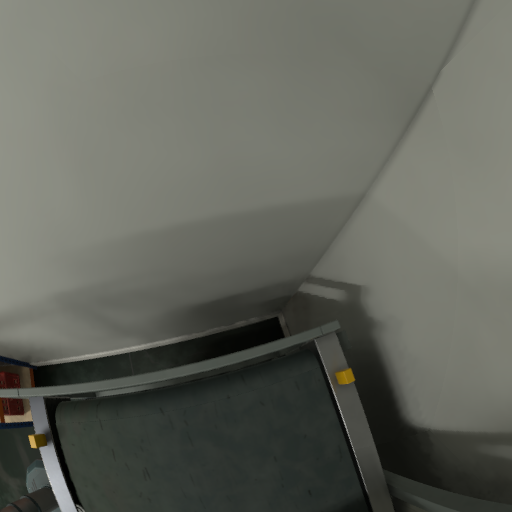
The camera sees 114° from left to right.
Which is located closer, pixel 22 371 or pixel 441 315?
pixel 441 315

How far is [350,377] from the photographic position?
0.467 m

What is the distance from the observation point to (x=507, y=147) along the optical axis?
248 mm

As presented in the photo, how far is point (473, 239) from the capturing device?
366mm

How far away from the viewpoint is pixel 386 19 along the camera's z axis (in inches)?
8.78

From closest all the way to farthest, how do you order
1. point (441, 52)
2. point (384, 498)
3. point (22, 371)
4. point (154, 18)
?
1. point (154, 18)
2. point (441, 52)
3. point (384, 498)
4. point (22, 371)

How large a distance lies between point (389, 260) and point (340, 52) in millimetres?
519

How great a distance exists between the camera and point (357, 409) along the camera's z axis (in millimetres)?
474

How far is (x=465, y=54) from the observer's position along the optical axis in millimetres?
244

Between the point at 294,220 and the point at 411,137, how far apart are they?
36.5 cm

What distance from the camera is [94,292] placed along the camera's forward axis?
66.8 cm

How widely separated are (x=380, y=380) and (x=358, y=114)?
0.792 meters

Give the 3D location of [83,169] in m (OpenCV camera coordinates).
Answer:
(-0.267, -0.134, 0.321)

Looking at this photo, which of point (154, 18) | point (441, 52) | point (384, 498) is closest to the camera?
point (154, 18)

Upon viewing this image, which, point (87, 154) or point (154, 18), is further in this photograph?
point (87, 154)

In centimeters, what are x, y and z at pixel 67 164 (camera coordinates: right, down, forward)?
(-28.5, -13.8, 29.9)

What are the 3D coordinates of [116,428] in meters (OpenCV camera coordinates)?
(-0.292, 0.361, 0.398)

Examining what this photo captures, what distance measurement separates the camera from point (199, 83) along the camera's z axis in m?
0.276

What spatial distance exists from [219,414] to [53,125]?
574 mm

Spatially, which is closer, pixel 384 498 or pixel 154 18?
pixel 154 18

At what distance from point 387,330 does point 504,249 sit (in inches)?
17.40

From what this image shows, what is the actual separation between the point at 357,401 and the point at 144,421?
462 millimetres

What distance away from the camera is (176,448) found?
0.402 m
